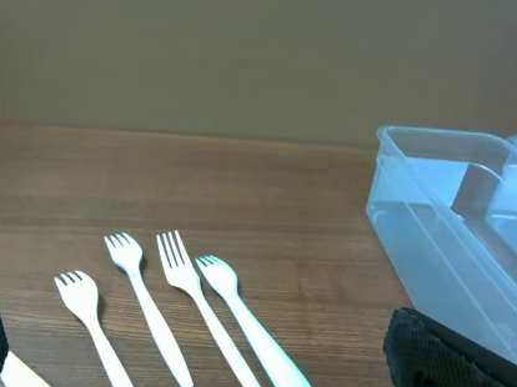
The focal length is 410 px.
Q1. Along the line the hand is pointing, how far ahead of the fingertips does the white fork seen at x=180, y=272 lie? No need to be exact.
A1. 0.21 metres

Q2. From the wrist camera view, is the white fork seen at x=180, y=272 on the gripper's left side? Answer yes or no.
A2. yes

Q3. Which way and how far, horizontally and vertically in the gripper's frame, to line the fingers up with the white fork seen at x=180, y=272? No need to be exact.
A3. 0.02 metres left / 0.15 metres down

